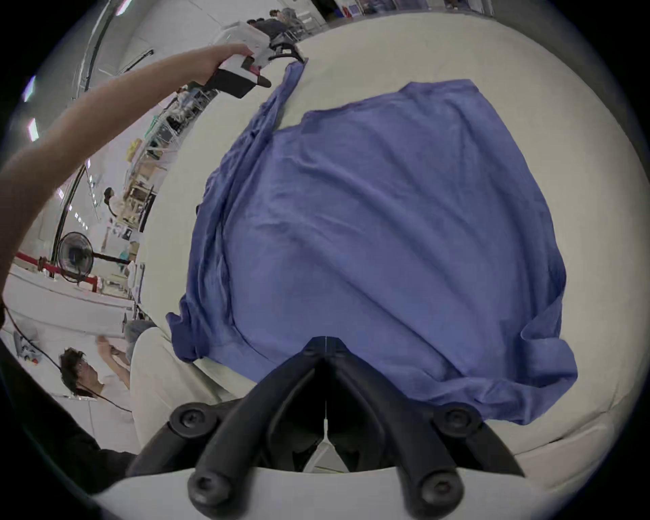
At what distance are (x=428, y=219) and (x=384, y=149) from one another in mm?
96

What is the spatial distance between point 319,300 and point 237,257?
0.131 metres

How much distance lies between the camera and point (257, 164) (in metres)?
0.281

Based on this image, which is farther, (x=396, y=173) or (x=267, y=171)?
(x=267, y=171)

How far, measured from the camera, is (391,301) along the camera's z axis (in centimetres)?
14.6

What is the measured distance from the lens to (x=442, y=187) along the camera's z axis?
146 millimetres

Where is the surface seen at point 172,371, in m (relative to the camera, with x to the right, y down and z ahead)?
(-0.299, 0.218, 0.259)

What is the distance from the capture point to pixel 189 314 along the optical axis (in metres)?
0.229

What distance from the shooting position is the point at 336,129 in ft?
0.734

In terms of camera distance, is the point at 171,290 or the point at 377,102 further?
the point at 171,290

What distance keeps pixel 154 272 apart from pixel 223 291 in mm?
469

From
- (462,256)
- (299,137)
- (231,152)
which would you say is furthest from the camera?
(231,152)

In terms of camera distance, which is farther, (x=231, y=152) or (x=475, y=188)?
(x=231, y=152)

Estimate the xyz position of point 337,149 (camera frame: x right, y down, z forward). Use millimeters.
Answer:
(16, -137, 212)

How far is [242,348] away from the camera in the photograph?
0.664 ft

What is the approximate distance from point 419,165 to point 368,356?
18.2 centimetres

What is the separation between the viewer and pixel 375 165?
18.3cm

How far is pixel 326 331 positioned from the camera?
16.4 centimetres

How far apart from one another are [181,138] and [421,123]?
22.698ft

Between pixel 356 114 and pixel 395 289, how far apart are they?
0.235 m

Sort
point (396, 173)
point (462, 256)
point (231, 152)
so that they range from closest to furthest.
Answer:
point (462, 256)
point (396, 173)
point (231, 152)

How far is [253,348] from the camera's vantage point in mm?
198

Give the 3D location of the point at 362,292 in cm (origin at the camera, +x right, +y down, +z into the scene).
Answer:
(3.1, 2.7, 15.9)
